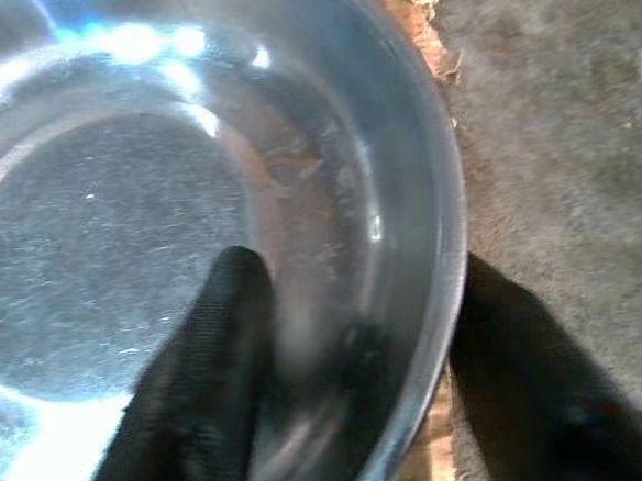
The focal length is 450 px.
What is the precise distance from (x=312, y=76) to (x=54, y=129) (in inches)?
3.21

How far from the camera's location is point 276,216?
0.385 ft

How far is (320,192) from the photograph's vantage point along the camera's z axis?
116 mm

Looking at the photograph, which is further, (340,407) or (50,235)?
(50,235)

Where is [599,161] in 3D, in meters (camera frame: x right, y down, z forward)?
(0.077, -0.022, 0.124)

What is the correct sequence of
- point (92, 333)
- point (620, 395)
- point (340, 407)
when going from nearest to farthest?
point (620, 395)
point (340, 407)
point (92, 333)

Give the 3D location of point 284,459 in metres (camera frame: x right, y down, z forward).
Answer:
(-0.007, 0.044, 0.090)

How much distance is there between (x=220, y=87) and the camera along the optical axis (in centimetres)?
12.9

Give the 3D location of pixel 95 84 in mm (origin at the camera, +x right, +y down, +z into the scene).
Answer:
(-69, -48, 134)

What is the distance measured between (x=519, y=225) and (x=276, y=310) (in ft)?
0.226

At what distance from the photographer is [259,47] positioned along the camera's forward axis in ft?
0.404

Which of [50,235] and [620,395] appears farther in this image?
[50,235]

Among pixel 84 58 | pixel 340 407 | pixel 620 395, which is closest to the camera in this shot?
pixel 620 395

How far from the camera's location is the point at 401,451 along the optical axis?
0.064 m

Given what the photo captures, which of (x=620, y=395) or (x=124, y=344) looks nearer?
(x=620, y=395)

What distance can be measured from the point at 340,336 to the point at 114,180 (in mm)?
77

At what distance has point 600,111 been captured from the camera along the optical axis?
0.424 feet

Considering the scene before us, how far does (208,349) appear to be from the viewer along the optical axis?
67 mm

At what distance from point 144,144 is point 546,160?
0.375ft

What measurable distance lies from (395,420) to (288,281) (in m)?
0.051

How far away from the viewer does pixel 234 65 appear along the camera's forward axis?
0.127 m

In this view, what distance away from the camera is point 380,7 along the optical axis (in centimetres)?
10.2
